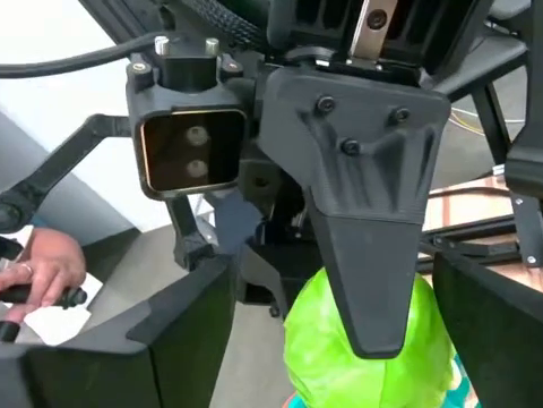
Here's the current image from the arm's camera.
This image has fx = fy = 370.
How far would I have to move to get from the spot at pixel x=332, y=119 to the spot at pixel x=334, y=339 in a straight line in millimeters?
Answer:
61
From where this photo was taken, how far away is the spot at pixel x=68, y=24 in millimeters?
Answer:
2536
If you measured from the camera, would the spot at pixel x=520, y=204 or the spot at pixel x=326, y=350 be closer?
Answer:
spot at pixel x=326, y=350
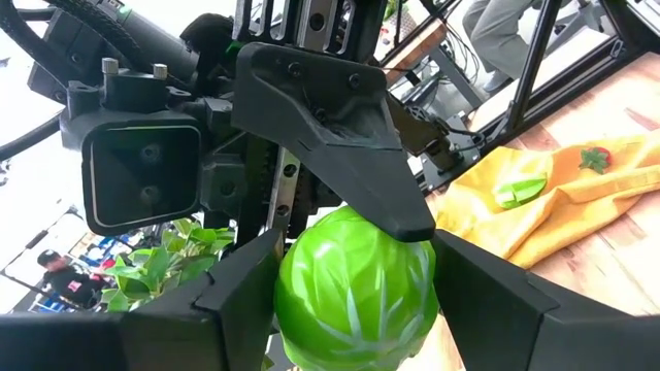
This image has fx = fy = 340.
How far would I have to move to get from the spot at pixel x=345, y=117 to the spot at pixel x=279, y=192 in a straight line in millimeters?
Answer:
43
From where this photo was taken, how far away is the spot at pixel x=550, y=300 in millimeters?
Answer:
62
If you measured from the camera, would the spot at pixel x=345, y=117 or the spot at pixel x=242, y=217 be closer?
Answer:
spot at pixel x=345, y=117
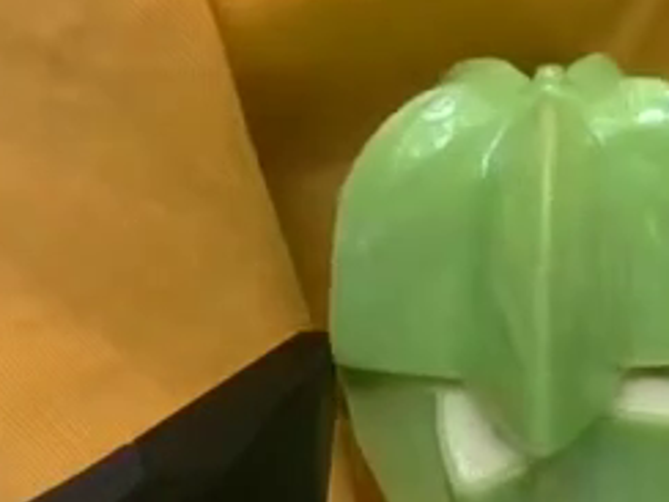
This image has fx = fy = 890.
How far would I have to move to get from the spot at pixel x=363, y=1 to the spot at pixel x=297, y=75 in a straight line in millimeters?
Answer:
13
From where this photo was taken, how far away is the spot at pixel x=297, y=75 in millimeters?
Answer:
111
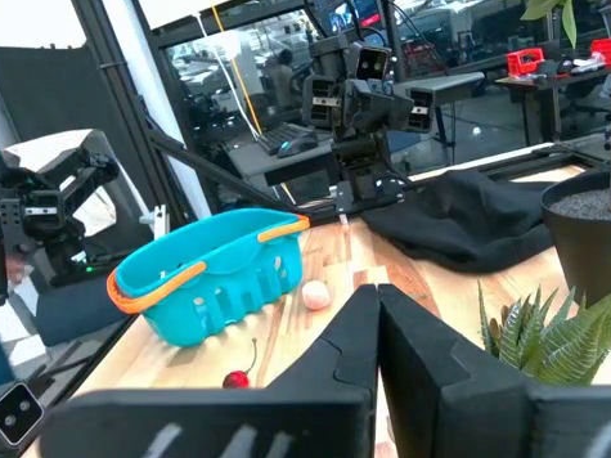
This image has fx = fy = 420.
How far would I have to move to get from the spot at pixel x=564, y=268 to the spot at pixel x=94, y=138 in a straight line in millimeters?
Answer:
1984
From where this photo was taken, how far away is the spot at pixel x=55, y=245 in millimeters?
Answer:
840
